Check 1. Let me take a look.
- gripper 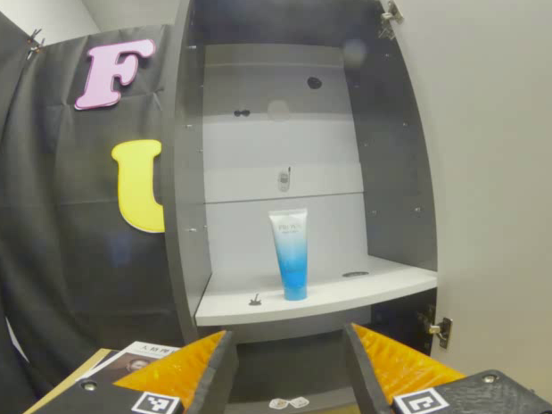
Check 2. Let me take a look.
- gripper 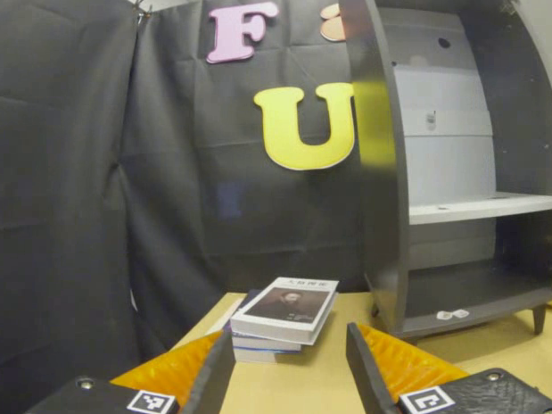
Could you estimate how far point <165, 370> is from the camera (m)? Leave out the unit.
0.105
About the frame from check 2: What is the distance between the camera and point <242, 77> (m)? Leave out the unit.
0.999
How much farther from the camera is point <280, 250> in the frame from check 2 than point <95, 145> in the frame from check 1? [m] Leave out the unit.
0.382
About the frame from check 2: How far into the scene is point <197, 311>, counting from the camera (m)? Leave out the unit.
1.083
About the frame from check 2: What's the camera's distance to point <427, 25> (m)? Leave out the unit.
0.514
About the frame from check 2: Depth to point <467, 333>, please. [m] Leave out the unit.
0.430
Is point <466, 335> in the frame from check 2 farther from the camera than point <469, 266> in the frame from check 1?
yes
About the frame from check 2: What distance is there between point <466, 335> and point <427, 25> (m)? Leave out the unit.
0.835
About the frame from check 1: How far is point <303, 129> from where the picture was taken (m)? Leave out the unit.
0.522
